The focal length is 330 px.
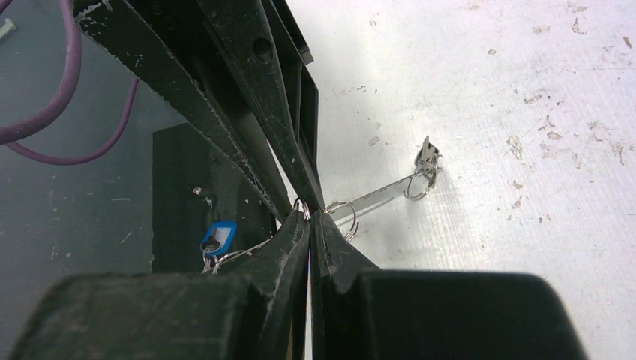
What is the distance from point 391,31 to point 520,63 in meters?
0.131

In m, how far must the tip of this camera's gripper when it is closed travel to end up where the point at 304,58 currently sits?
0.096

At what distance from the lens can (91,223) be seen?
1.209 ft

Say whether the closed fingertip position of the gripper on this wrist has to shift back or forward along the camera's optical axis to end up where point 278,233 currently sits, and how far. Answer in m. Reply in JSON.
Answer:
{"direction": "back", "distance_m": 0.037}

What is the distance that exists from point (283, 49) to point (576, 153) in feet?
0.861

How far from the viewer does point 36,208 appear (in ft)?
1.300

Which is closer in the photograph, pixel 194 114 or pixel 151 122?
pixel 194 114

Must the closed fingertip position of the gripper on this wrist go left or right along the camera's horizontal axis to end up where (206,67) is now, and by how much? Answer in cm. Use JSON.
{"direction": "left", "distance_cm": 4.4}

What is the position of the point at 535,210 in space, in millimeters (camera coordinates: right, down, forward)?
(180, 25, 265)

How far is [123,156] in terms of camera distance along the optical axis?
15.25 inches

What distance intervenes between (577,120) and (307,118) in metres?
0.250

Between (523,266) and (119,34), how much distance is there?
0.298m

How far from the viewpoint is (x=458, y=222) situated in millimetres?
276

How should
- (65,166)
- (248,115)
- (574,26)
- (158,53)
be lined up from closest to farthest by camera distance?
(158,53)
(248,115)
(574,26)
(65,166)

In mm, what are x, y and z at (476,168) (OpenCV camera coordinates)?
(142, -10, 286)

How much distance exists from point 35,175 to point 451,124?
1.646 feet

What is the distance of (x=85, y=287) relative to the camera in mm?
34

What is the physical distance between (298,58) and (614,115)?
281mm

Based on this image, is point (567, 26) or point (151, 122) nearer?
point (567, 26)

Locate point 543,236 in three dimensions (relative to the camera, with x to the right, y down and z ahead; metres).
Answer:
(0.182, 0.046, 0.257)

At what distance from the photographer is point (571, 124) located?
0.278 metres

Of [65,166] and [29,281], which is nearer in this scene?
[29,281]

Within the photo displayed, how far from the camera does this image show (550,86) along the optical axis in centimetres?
29.3

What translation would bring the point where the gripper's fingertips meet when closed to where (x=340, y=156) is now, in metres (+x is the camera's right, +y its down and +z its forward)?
(0.028, -0.041, 0.171)

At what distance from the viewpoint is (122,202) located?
0.366m

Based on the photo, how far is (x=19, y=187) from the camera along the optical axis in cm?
41.4

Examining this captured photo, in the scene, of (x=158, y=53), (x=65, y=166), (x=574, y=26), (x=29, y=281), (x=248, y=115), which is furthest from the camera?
(x=65, y=166)
